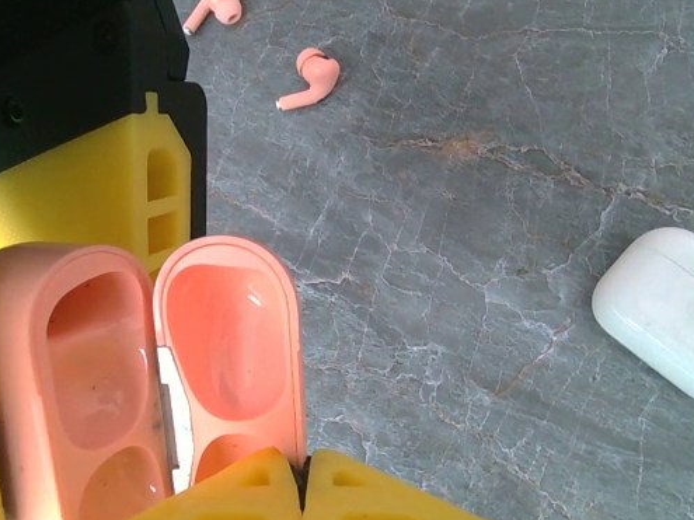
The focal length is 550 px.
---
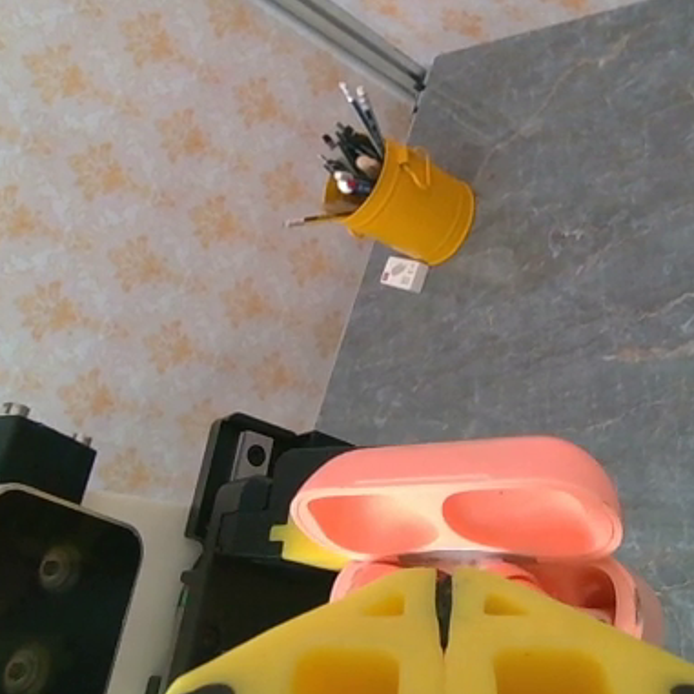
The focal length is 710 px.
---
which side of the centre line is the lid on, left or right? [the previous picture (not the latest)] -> left
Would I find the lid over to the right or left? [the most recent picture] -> right
